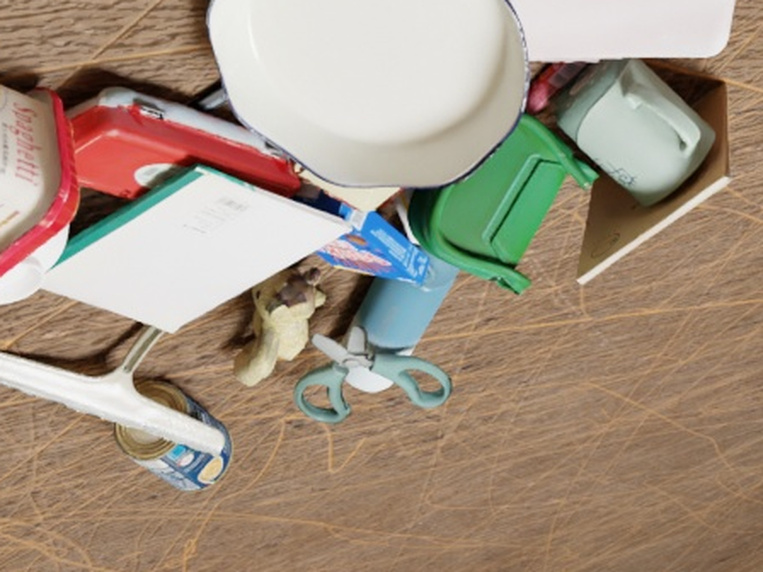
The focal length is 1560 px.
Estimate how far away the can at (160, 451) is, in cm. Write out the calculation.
Edge pixels: (135, 385), (232, 454)
Real span across the view ≈ 10.9 cm
Span in pixels = sqrt((232 - 135)^2 + (454 - 385)^2) = 119 px
Distance = focal length * real span / span in pixels = 1560 * 10.9 / 119 = 142.9 cm
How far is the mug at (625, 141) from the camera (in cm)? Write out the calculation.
Edge pixels: (580, 77), (687, 178)
Real span across the view ≈ 11.4 cm
Span in pixels = sqrt((687 - 580)^2 + (178 - 77)^2) = 147 px
Distance = focal length * real span / span in pixels = 1560 * 11.4 / 147 = 121.0 cm
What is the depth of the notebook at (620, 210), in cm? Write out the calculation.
Edge pixels: (727, 86), (578, 282)
Real span across the view ≈ 20.1 cm
Span in pixels = sqrt((727 - 578)^2 + (282 - 86)^2) = 246 px
Distance = focal length * real span / span in pixels = 1560 * 20.1 / 246 = 127.5 cm
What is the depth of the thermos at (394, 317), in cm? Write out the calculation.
Edge pixels: (432, 257), (355, 389)
Real span across the view ≈ 13.6 cm
Span in pixels = sqrt((432 - 355)^2 + (389 - 257)^2) = 153 px
Distance = focal length * real span / span in pixels = 1560 * 13.6 / 153 = 138.7 cm
